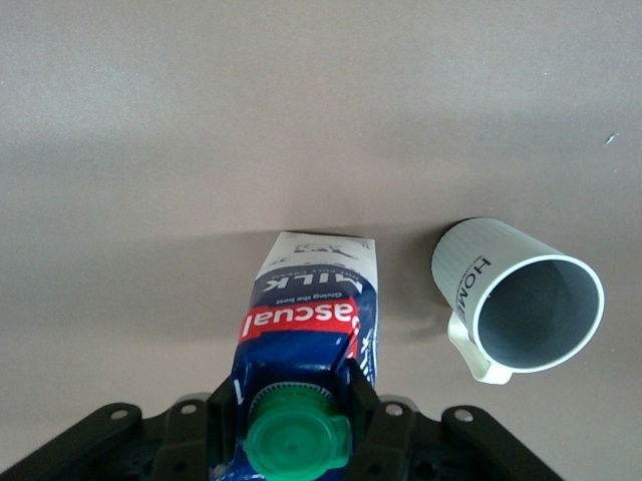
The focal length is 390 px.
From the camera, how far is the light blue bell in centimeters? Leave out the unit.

not in the image

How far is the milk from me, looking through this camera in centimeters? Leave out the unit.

14.9

